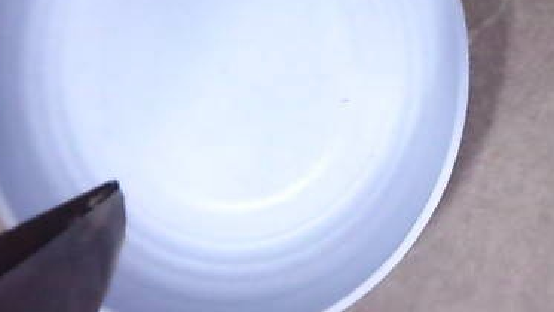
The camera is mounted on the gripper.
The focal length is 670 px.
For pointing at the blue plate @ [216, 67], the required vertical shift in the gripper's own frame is down.
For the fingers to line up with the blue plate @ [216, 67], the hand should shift 62 mm left.
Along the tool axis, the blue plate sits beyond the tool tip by 141 mm.
